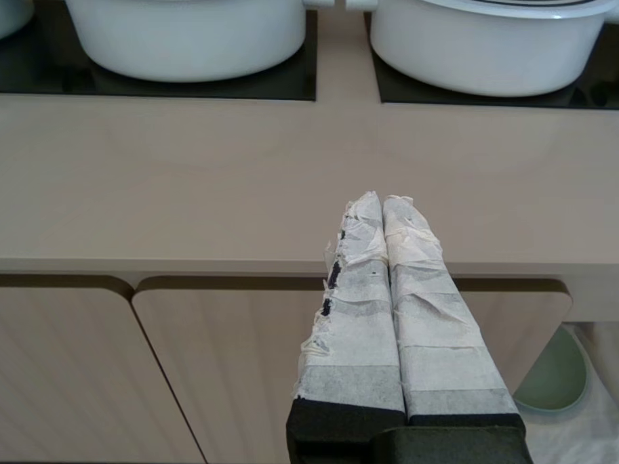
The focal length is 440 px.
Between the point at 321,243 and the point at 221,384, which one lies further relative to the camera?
the point at 221,384

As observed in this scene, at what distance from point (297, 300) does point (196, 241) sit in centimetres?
10.0

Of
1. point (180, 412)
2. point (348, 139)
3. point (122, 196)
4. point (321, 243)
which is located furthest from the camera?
point (180, 412)

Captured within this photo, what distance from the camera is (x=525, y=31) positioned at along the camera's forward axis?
49.1 cm

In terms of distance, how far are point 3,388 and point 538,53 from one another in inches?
29.11

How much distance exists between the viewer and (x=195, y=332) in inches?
16.78

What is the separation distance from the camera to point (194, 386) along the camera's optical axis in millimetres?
505

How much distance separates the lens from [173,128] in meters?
0.512

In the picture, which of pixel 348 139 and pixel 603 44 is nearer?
pixel 348 139

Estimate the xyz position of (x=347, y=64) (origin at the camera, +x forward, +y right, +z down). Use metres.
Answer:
(0.633, 0.056, -0.241)

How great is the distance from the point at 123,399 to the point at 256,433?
0.177 metres

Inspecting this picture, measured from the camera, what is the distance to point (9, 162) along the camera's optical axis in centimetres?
47.0

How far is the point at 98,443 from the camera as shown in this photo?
63.9cm

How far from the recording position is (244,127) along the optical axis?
514mm

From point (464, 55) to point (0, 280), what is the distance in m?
0.542

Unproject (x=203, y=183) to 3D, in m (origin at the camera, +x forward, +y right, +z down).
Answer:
(0.441, -0.103, -0.047)

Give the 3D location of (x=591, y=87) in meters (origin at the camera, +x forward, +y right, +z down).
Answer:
(0.587, 0.397, -0.204)

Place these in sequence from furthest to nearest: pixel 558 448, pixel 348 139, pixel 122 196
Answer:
pixel 558 448, pixel 348 139, pixel 122 196

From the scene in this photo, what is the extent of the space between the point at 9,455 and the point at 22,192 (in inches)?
18.62

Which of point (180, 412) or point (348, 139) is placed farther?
point (180, 412)

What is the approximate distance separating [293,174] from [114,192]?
17.2 cm

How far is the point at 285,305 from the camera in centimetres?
39.4

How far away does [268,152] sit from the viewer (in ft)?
1.572
